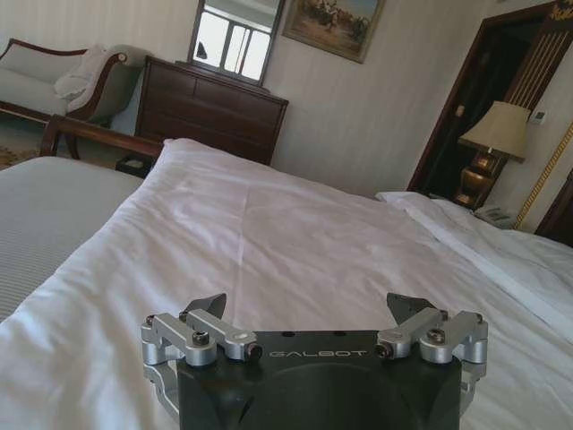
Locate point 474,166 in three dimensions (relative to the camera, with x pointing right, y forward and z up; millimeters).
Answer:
(1305, 2443, 369)

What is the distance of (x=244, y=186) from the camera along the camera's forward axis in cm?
119.3

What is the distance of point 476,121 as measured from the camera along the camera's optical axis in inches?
130.08

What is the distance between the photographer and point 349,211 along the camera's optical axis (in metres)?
1.342

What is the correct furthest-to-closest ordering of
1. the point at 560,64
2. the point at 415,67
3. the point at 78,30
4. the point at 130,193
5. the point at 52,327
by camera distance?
the point at 415,67, the point at 78,30, the point at 560,64, the point at 130,193, the point at 52,327

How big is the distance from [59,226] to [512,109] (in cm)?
253.1

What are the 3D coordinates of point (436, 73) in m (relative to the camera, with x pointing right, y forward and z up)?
(1.446, 3.385, 1.412)

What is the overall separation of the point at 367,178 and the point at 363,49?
1.247 meters

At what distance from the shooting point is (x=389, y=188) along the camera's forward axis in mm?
3791

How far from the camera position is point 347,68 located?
10.822ft

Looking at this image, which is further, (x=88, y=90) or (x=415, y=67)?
(x=415, y=67)

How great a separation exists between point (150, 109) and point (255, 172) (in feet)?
6.095

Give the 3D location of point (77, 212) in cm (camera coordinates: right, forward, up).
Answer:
(-63.5, 106.1, 1.9)

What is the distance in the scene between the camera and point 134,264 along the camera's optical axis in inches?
24.42

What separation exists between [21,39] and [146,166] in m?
1.556

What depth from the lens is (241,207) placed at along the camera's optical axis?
1.007m

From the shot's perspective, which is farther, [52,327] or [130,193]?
[130,193]

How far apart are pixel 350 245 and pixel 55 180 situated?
101.8cm

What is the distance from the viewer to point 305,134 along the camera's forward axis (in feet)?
11.462

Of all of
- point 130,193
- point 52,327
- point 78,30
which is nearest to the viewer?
point 52,327

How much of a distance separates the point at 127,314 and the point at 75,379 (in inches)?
4.87

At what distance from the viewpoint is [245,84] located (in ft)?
9.971
